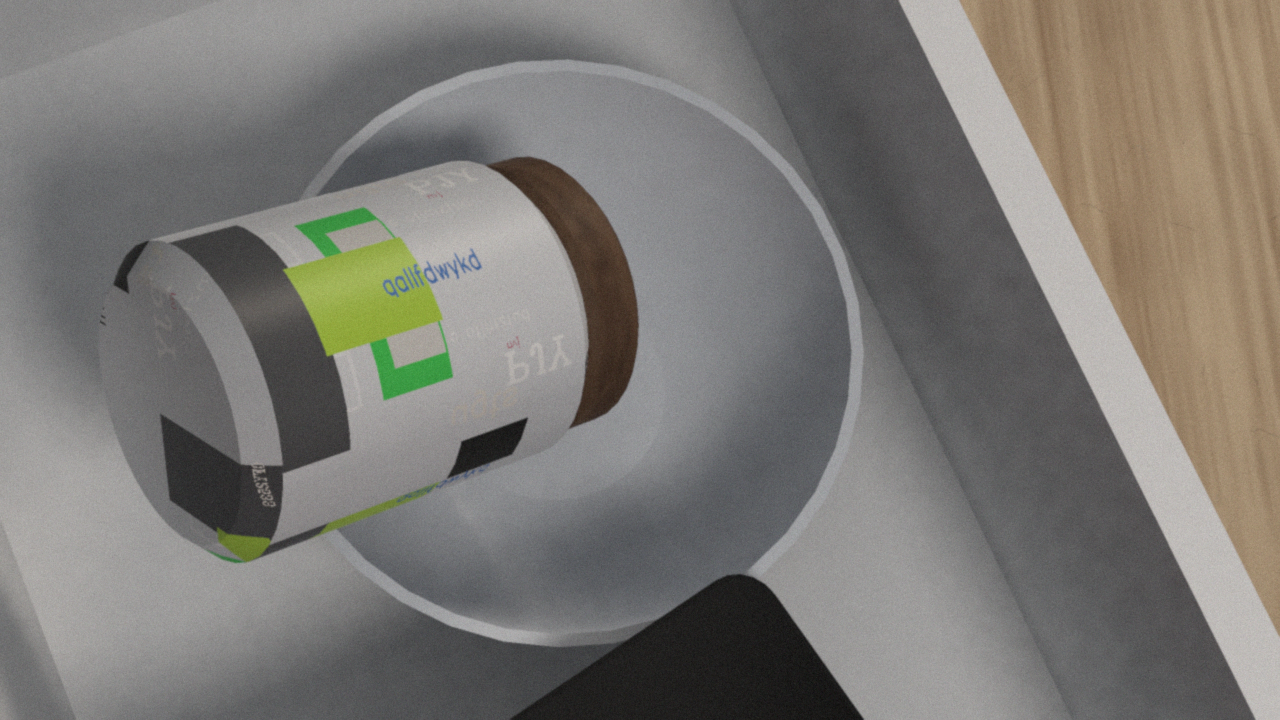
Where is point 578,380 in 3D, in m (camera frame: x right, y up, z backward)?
(-0.014, -0.005, -0.468)

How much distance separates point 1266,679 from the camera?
0.433 m

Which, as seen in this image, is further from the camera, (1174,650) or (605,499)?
(605,499)

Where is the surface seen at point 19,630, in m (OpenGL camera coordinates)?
(-0.146, -0.064, -0.491)

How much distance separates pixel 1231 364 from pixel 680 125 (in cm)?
17.1

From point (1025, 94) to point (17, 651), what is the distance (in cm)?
31.1

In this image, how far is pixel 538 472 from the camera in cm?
54.6

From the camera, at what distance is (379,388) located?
0.431 meters

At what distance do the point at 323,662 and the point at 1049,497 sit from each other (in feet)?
0.615

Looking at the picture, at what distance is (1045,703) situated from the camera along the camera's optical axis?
0.546 metres

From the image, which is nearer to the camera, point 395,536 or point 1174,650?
point 1174,650

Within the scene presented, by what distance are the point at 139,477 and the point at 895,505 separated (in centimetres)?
20.3

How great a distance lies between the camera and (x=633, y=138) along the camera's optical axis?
1.771ft

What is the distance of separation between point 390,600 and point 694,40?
6.99 inches

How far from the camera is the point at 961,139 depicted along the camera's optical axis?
461mm

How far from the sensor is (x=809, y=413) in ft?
1.720

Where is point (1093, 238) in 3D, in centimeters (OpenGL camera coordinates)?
(12.7, 3.4, -58.2)

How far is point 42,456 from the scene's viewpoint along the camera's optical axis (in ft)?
1.771

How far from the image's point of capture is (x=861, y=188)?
0.540m

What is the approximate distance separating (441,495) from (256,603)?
0.179ft
